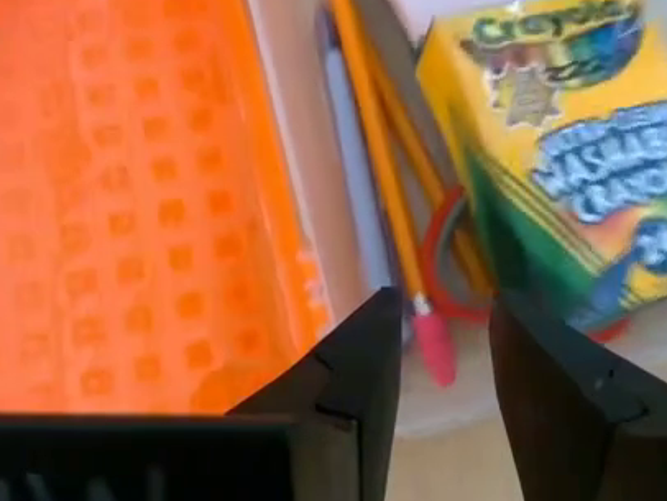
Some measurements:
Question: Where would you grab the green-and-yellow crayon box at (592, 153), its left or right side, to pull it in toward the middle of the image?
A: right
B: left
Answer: B

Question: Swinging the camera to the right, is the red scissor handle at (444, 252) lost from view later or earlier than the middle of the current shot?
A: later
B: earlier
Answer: A

